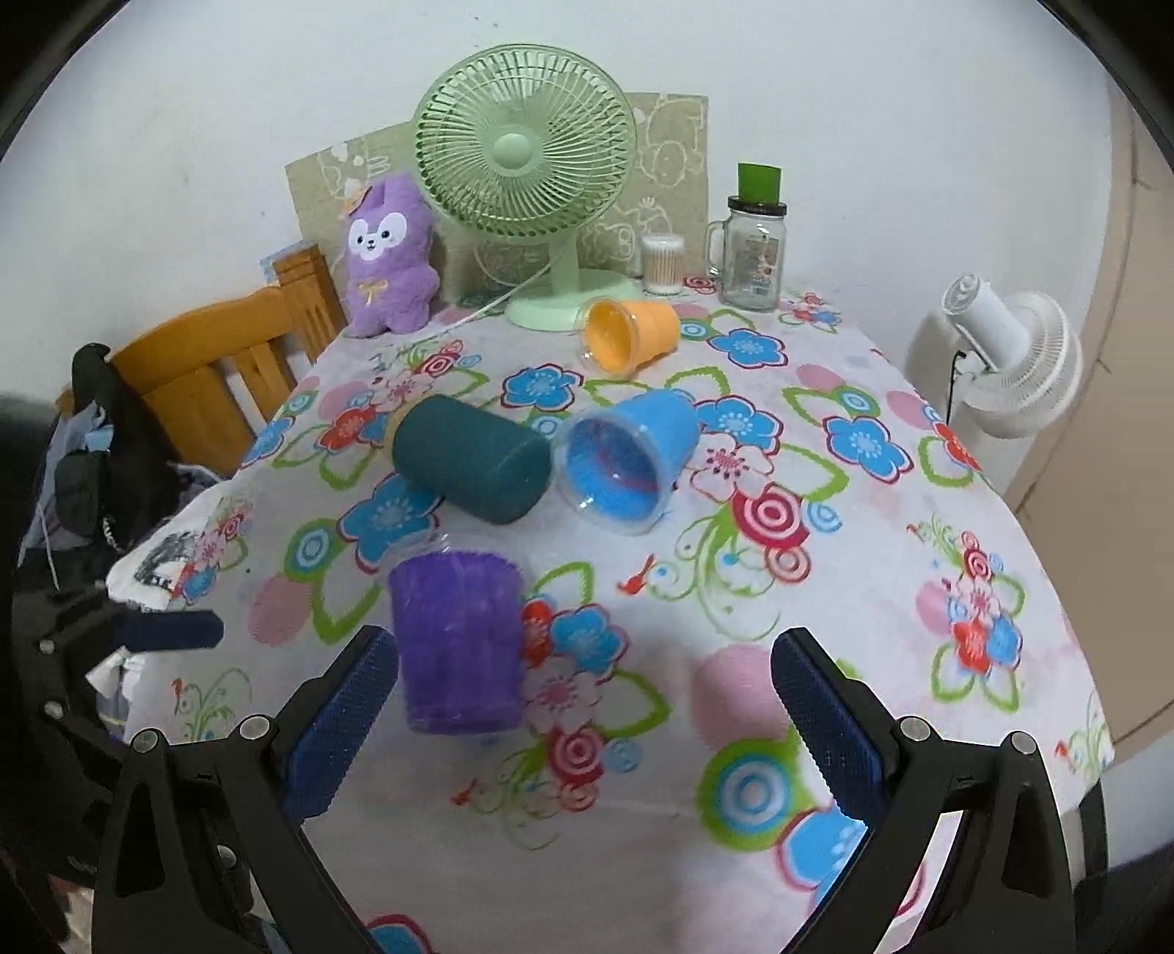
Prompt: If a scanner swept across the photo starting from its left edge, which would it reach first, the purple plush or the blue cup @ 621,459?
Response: the purple plush

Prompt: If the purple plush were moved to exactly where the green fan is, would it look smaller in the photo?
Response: no

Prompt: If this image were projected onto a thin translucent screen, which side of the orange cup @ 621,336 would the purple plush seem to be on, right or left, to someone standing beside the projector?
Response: left

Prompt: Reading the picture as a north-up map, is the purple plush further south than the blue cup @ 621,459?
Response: no

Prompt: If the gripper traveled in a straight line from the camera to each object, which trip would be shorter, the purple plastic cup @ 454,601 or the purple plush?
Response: the purple plastic cup

